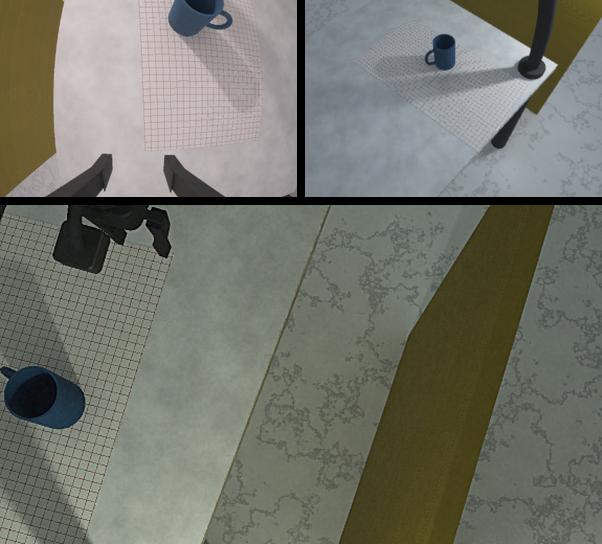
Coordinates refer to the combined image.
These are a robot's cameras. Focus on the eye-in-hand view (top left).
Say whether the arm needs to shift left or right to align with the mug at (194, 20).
Right
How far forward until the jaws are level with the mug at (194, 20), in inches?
3.0 in
